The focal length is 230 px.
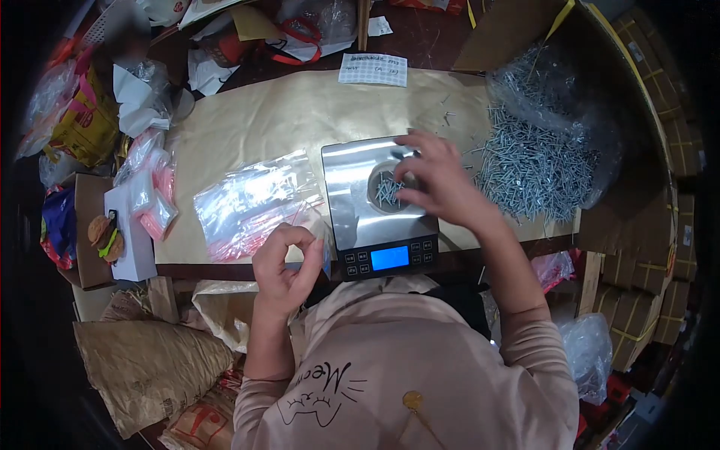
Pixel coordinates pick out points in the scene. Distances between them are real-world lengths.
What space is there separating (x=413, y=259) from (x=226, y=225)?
1.072 ft

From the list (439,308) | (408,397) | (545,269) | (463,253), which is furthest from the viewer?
(545,269)

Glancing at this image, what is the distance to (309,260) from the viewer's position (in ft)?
0.726

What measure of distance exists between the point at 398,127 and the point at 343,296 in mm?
308

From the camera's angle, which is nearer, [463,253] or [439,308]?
[439,308]

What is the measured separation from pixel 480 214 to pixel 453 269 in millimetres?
194

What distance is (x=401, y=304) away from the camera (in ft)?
1.114

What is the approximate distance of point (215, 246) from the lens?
35.5 cm

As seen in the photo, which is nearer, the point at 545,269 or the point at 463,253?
the point at 463,253

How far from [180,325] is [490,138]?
951 millimetres

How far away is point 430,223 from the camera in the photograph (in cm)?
34.5

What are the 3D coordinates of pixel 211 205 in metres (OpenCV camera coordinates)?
(-0.270, -0.032, 0.354)

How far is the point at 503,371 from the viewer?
6.55 inches

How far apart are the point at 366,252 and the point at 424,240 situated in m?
0.097

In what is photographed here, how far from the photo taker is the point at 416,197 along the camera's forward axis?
0.286 m

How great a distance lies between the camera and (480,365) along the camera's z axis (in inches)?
7.04

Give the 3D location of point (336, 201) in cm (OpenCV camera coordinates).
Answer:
(-3.6, -3.3, 34.2)

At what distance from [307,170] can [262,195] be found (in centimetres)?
8.7

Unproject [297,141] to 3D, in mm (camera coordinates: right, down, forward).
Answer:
(-109, -141, 370)

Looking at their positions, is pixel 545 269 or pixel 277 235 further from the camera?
pixel 545 269

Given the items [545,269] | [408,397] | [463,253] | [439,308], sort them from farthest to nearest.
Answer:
[545,269] → [463,253] → [439,308] → [408,397]

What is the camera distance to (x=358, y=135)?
0.371 metres

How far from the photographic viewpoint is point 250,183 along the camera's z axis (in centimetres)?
35.9
